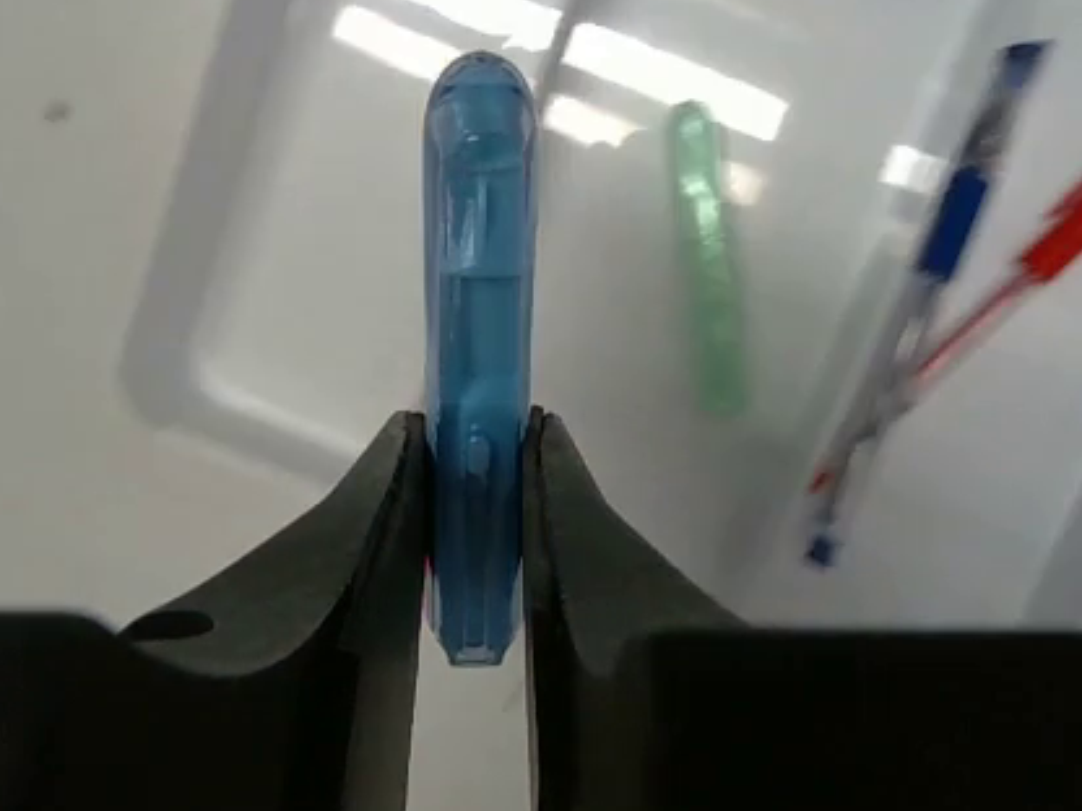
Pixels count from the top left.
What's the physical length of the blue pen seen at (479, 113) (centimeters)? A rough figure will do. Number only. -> 8
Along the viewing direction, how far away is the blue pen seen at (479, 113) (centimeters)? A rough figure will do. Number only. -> 12
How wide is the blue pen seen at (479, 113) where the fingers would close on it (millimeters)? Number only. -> 13
